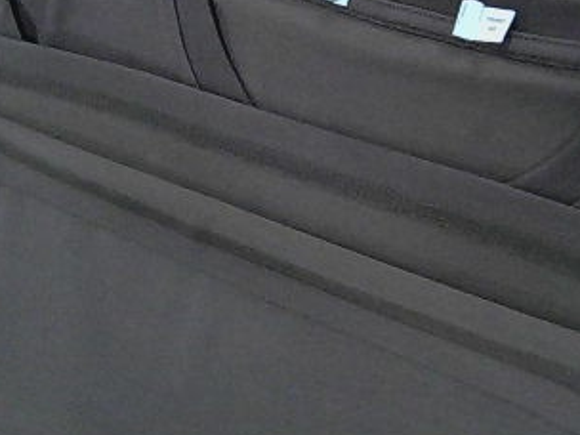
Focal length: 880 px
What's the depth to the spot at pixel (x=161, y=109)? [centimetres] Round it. 35 centimetres.
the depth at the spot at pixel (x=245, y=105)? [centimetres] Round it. 33 centimetres.
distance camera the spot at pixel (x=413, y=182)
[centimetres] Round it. 31 centimetres.
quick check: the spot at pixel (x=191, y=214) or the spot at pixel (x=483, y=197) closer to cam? The spot at pixel (x=483, y=197).
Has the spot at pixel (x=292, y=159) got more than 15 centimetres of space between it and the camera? Yep.
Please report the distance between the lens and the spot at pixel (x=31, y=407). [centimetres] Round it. 40 centimetres.
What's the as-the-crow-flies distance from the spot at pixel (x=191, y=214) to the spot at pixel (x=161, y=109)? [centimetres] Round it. 4 centimetres.
